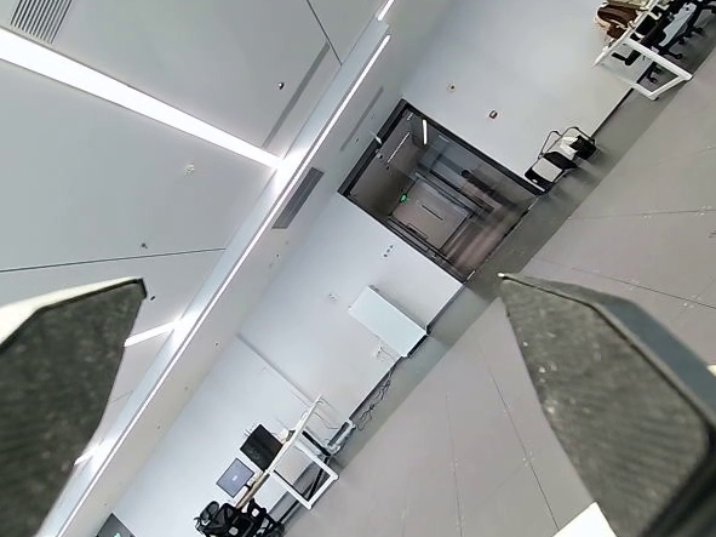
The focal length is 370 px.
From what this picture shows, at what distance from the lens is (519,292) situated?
86 mm

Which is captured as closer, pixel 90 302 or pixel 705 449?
pixel 705 449

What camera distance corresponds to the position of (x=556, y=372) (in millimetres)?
73

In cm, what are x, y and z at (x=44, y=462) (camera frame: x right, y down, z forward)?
(-5.1, 3.1, 5.6)

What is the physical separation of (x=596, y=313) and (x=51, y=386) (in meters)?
0.091

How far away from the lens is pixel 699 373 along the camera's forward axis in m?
0.052

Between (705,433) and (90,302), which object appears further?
(90,302)

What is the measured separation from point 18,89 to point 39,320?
1.902 meters

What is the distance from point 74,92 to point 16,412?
6.590 ft

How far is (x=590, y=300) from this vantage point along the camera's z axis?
2.60 inches

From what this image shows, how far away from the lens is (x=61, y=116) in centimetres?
152.3

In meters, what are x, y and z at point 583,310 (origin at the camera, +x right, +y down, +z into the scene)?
(0.039, 0.007, 0.066)

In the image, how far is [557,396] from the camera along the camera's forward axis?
0.238 ft

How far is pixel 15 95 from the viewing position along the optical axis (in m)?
1.338

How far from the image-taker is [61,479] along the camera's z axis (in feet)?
0.194

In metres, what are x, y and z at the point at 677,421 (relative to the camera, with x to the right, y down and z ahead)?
(0.042, 0.020, 0.049)

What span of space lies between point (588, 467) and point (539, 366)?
19 mm

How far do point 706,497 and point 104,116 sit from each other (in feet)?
7.113

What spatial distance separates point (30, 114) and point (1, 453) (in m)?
1.960

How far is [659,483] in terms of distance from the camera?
0.052 metres
